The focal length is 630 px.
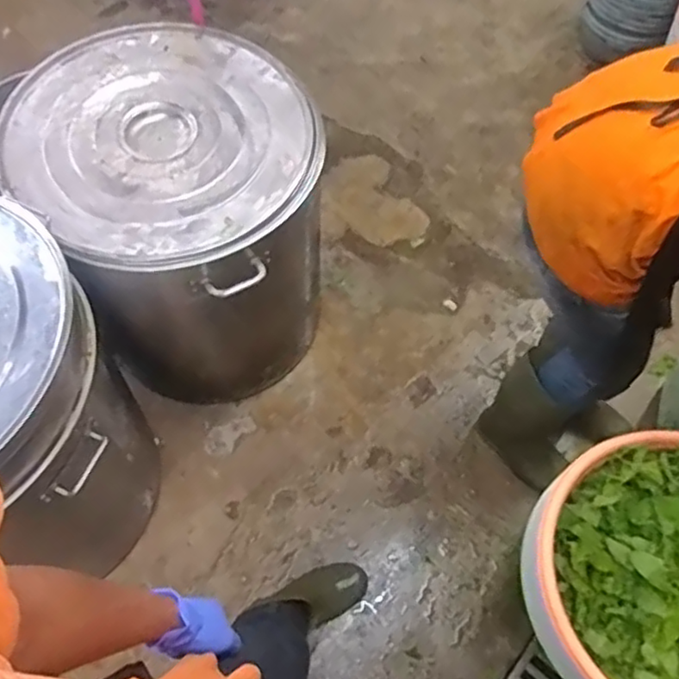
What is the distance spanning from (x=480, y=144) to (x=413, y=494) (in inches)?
48.54

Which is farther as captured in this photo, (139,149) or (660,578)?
(139,149)

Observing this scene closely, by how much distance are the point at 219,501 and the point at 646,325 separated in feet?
3.365

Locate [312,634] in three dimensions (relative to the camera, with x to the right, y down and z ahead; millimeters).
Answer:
(-59, 642, 1367)

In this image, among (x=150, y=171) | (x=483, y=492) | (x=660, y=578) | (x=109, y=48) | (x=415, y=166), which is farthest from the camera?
(x=415, y=166)

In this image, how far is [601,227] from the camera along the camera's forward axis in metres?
0.846

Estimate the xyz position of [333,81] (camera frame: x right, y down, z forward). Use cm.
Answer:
(-2.1, -93.1, 229.6)

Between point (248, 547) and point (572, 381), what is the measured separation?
0.820 meters

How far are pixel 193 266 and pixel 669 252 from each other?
2.544ft

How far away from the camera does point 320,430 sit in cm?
162.4

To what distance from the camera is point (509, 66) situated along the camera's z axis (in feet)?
7.823

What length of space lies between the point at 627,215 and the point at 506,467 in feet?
2.717

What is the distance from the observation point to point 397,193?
2.055 metres

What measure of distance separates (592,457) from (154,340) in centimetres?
88.6

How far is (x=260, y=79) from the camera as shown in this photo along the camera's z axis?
1343mm

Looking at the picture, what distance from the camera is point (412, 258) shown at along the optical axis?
73.84 inches

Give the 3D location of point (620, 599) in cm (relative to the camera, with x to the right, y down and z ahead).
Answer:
(47.3, 43.7, 106.8)

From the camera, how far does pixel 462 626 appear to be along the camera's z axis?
1393 mm

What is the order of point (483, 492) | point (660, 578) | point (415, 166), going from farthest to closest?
point (415, 166)
point (483, 492)
point (660, 578)

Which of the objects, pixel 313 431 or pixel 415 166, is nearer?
pixel 313 431

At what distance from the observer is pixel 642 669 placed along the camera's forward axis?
3.430 ft

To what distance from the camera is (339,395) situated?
1673 millimetres

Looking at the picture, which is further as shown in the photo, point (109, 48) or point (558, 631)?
point (109, 48)
